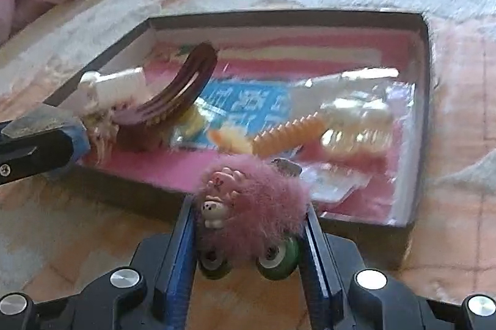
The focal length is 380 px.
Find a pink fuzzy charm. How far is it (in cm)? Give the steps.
Pixel: (248, 203)
Edges: (197, 190), (297, 230)
Size in pixels = sqrt((297 - 197)^2 + (230 - 190)^2) = 108 px
Physical size ≈ 3.2 cm
Depth = focal length * physical size / size in pixels = 380 * 3.2 / 108 = 11.3 cm
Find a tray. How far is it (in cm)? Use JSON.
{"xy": [272, 43], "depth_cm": 36.7}
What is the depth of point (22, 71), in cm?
48.2
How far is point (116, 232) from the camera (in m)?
0.216
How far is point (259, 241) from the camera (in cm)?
10.2
